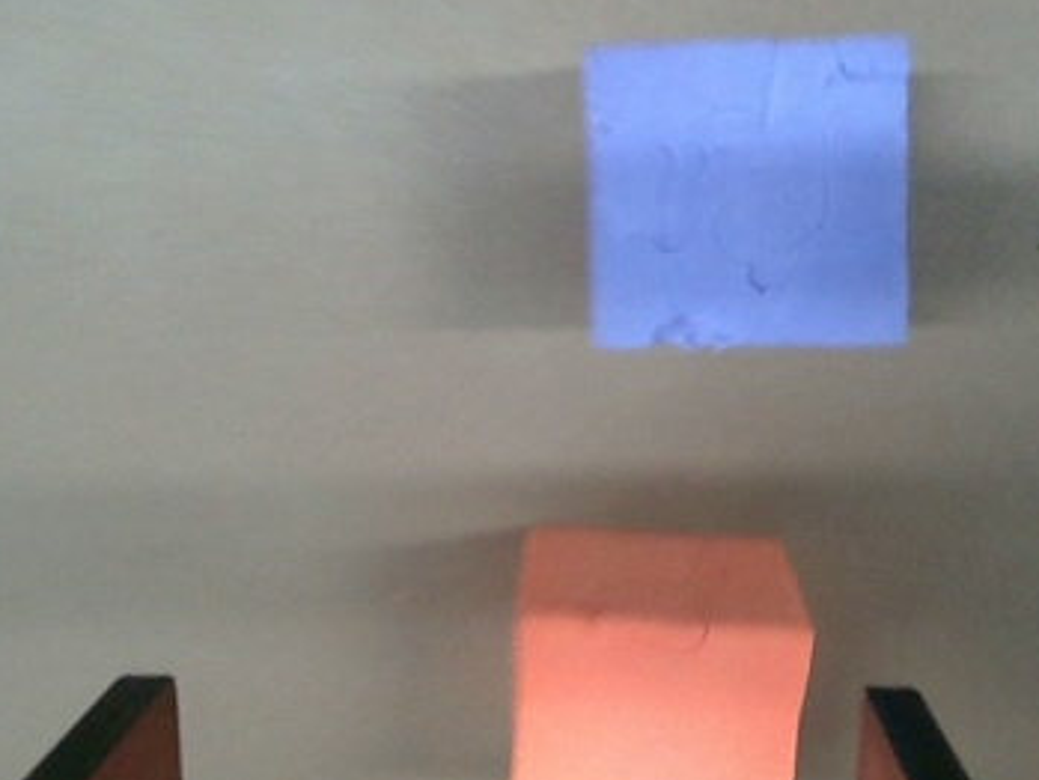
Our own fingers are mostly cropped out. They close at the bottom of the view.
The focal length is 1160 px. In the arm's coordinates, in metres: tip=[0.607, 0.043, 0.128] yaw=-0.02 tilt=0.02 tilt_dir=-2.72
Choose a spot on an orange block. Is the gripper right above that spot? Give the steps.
Orange block: pixel (665, 644)
Where the gripper would land: (563, 508)
Error right in the image ≈ 0.023 m
Error up in the image ≈ -0.013 m
Image right, in the arm's axes = (cos(yaw), sin(yaw)) = (cos(-0.02), sin(-0.02)) = (1.000, -0.020)
Image up, in the arm's axes = (-sin(yaw), cos(yaw)) = (0.020, 1.000)
Move = error right * image right + error up * image up = 0.023 * (1.000, -0.020) + (-0.013) * (0.020, 1.000) = (0.023, -0.013) m
New position = tip + move = (0.607, 0.043) + (0.023, -0.013) = (0.630, 0.030) m
Length of the move = sqrt(0.023^2 + (-0.013)^2) = 0.026 m
Lined up (within 0.02 m)? 0.026 >= 0.02, so no
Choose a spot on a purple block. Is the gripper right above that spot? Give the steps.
Purple block: pixel (745, 159)
Where the gripper would land: (563, 508)
Error right in the image ≈ 0.040 m
Error up in the image ≈ 0.085 m
Image right, in the arm's axes = (cos(yaw), sin(yaw)) = (cos(-0.02), sin(-0.02)) = (1.000, -0.020)
Image up, in the arm's axes = (-sin(yaw), cos(yaw)) = (0.020, 1.000)
Move = error right * image right + error up * image up = 0.040 * (1.000, -0.020) + 0.085 * (0.020, 1.000) = (0.042, 0.084) m
New position = tip + move = (0.607, 0.043) + (0.042, 0.084) = (0.649, 0.127) m
Length of the move = sqrt(0.042^2 + 0.084^2) = 0.094 m
Lined up (within 0.02 m)? 0.094 >= 0.02, so no
